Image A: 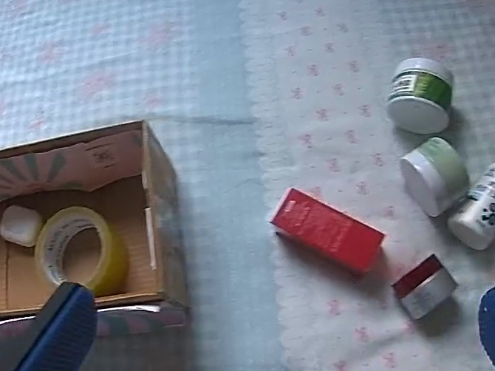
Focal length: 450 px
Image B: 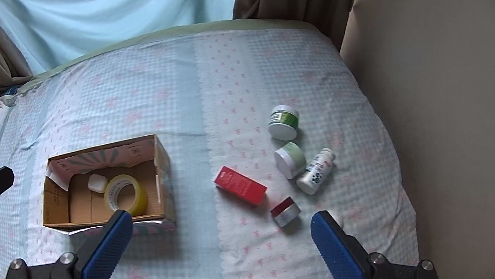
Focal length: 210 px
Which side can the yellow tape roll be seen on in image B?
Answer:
left
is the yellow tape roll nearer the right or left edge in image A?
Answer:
left
